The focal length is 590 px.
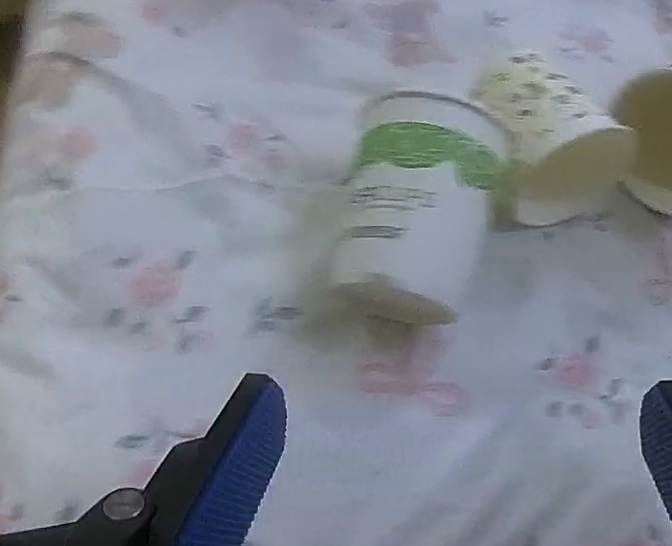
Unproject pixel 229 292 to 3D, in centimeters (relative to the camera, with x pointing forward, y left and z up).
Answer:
(25.4, 4.6, -0.9)

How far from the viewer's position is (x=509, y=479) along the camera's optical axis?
23.7 centimetres

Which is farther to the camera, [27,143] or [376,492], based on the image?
[27,143]

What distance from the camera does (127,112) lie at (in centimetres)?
27.2

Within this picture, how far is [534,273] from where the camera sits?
28.4 centimetres

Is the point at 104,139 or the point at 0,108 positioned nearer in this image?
the point at 104,139

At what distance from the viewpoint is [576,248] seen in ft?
0.96

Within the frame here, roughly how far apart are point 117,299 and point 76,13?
16.9 centimetres

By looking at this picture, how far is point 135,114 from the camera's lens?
27.2 cm

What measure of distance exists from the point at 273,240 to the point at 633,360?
18.7 cm

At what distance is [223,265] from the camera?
0.26m

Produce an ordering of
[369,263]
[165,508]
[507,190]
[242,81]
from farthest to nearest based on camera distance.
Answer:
[242,81] → [507,190] → [369,263] → [165,508]

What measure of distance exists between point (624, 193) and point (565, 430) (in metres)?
0.15

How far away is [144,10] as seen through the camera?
0.30 metres

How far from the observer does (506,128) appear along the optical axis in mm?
238

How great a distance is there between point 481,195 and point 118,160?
166 mm

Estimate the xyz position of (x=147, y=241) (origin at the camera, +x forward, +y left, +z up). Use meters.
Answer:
(0.253, 0.084, 0.013)

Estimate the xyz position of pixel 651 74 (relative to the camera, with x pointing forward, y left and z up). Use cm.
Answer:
(26.5, -16.3, 10.5)

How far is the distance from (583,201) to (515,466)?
0.14m

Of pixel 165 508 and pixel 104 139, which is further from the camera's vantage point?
pixel 104 139

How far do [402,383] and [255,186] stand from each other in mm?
113

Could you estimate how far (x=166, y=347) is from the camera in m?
0.24

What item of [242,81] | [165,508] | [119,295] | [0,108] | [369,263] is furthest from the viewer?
[0,108]
